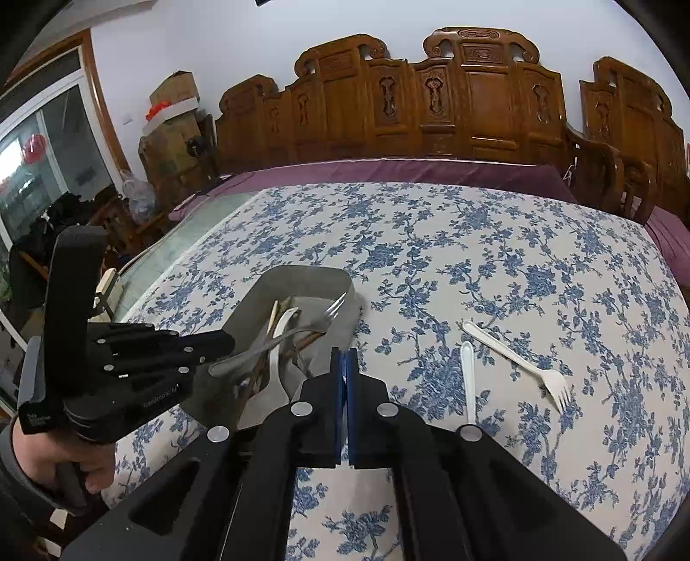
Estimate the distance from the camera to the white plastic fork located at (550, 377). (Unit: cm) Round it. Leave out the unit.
17
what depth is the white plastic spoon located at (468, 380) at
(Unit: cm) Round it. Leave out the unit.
22
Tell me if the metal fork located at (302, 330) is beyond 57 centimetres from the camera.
no
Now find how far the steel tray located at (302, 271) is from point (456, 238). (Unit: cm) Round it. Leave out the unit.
24
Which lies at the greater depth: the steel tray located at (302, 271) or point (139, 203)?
point (139, 203)
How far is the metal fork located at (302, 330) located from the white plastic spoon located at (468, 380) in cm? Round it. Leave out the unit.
18
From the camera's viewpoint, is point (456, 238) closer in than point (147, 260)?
yes
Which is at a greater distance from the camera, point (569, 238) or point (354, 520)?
point (569, 238)
